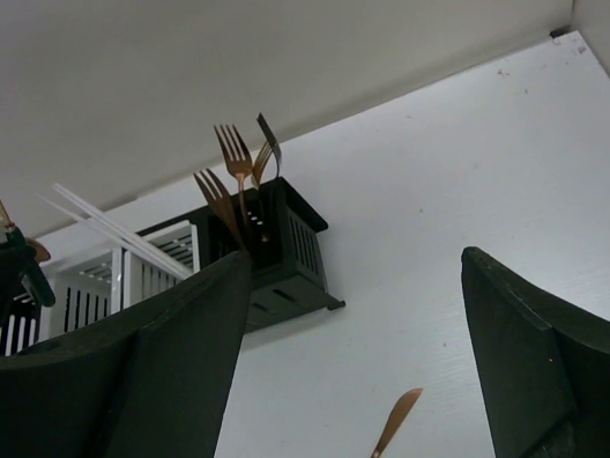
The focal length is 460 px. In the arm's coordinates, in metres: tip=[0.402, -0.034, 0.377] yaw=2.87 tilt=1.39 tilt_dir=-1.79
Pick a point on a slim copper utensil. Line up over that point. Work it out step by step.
Slim copper utensil: pixel (409, 398)
Where the gripper would land: (470, 388)
Error right in the image ≈ -0.060 m
Error up in the image ≈ -0.006 m
Image right, in the arm's axes = (cos(yaw), sin(yaw)) = (cos(2.87), sin(2.87)) = (-0.963, 0.268)
Image up, in the arm's axes = (-sin(yaw), cos(yaw)) = (-0.268, -0.963)
Move = error right * image right + error up * image up = -0.060 * (-0.963, 0.268) + (-0.006) * (-0.268, -0.963) = (0.059, -0.010) m
Target = tip + move = (0.402, -0.034) + (0.059, -0.010) = (0.461, -0.044) m
Length of the move = sqrt(0.059^2 + (-0.010)^2) = 0.060 m
Lined up already (within 0.02 m)? 0.060 >= 0.02, so no
